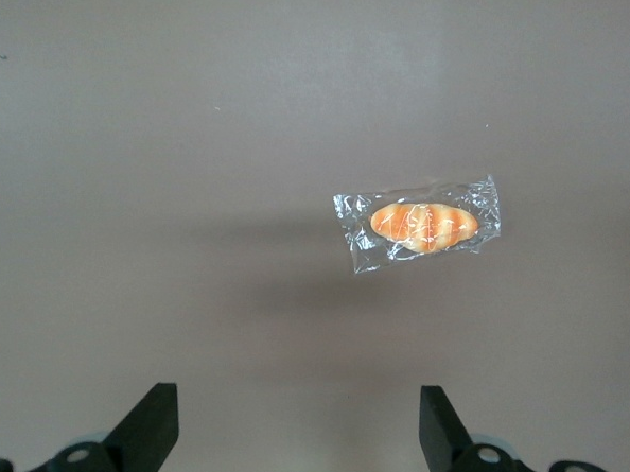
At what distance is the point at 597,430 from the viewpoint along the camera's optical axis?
23.33 inches

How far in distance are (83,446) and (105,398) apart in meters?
0.58

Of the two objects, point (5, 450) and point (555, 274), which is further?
point (5, 450)

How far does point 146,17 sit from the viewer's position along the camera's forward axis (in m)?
0.49

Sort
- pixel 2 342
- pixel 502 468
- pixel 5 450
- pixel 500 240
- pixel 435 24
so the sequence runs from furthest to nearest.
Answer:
1. pixel 5 450
2. pixel 2 342
3. pixel 500 240
4. pixel 435 24
5. pixel 502 468

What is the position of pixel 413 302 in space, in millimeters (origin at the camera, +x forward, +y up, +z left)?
(551, -90, -133)

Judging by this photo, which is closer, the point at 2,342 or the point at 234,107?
the point at 234,107

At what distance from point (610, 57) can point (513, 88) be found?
0.382 ft

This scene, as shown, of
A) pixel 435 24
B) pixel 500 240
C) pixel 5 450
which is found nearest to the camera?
pixel 435 24

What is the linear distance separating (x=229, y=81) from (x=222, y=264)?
231mm

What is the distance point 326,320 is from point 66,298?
35.3cm

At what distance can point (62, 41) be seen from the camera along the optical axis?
49.6cm

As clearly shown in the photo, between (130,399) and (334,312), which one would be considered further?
(130,399)

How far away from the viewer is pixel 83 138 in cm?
51.9

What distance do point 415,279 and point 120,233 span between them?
1.286ft

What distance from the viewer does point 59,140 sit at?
1.707ft

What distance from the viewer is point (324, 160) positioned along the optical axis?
0.52 m

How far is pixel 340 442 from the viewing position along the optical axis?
0.60m

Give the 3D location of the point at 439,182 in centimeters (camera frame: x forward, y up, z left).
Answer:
(51.7, 6.7, -15.8)

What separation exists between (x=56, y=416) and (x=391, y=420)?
19.24 inches

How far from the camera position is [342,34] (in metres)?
0.48

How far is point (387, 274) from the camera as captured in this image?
1.779 ft

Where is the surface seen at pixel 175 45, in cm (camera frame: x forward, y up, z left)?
(49.2, 22.7, 16.5)
